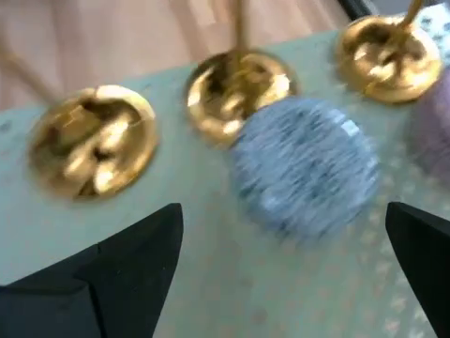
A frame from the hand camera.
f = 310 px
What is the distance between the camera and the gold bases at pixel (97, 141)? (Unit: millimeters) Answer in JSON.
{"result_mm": 158}
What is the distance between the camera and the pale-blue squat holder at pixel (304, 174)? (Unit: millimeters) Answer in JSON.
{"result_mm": 123}
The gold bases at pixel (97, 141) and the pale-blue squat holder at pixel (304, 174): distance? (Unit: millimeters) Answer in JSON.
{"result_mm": 110}
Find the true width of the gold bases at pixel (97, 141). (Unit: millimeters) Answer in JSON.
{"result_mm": 68}
